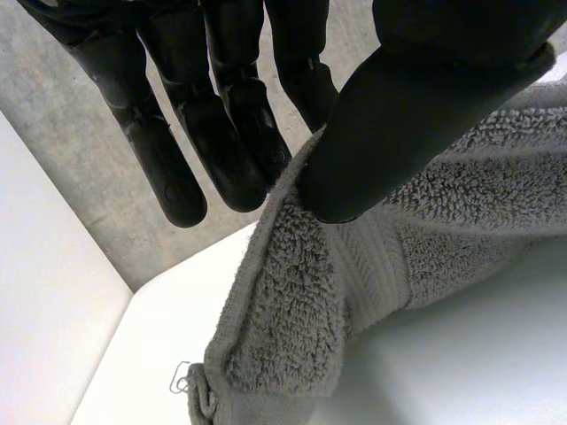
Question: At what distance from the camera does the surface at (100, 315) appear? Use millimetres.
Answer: Roughly 489 millimetres.

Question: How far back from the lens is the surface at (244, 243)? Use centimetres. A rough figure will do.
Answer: The depth is 57 centimetres.

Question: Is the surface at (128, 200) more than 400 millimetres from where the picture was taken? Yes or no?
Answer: Yes

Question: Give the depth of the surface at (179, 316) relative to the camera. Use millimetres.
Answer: Close to 427 millimetres.

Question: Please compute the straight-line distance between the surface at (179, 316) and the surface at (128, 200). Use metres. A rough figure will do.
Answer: It comes to 0.27 metres.

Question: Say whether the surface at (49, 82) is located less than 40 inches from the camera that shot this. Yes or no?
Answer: Yes

